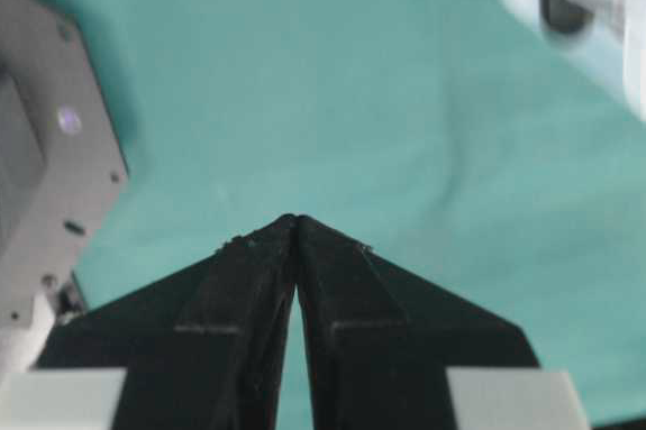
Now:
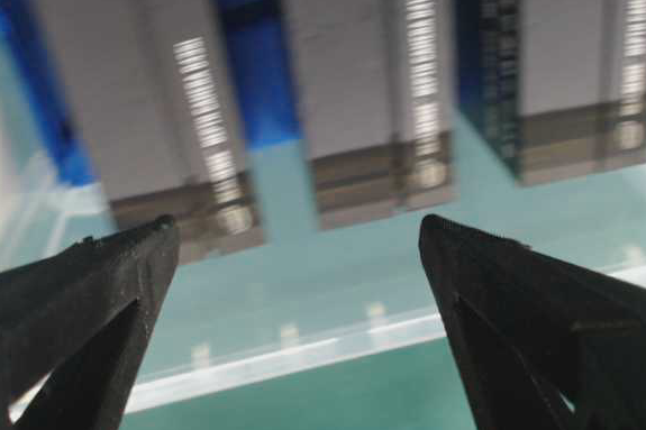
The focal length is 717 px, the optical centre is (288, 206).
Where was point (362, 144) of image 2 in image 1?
out of view
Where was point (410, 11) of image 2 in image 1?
out of view
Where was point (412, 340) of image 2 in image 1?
out of view
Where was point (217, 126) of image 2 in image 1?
out of view
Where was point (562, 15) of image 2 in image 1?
out of view
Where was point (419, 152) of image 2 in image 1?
out of view
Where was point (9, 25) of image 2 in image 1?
out of view
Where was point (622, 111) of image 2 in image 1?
out of view
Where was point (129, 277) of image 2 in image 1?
on the gripper
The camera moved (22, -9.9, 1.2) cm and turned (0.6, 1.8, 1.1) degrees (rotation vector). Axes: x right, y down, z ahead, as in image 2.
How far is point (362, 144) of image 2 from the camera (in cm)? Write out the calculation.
In image 1: out of view, so can't triangulate
Estimated depth ≈ 25.9 cm
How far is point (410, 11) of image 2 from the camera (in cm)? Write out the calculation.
In image 1: out of view, so can't triangulate
Estimated depth ≈ 23.7 cm
